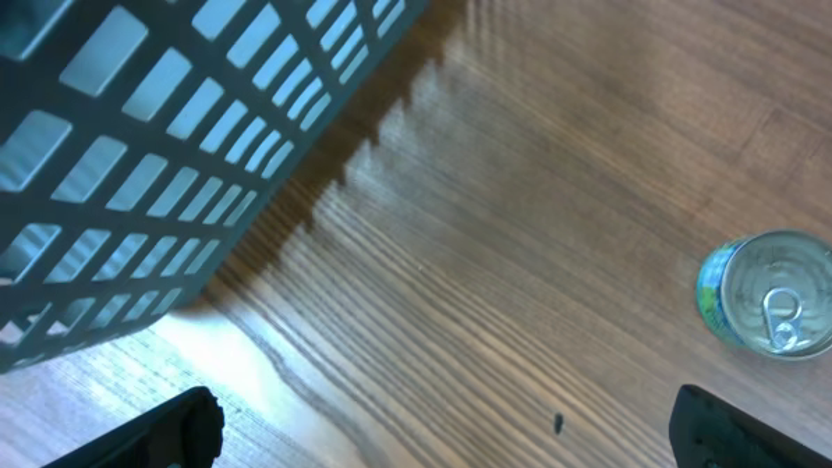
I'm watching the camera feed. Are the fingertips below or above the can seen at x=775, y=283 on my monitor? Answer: below
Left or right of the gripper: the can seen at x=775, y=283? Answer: right
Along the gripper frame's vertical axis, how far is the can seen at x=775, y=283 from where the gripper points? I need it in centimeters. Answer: down 6.0
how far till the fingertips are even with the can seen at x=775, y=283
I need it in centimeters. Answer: 15.7
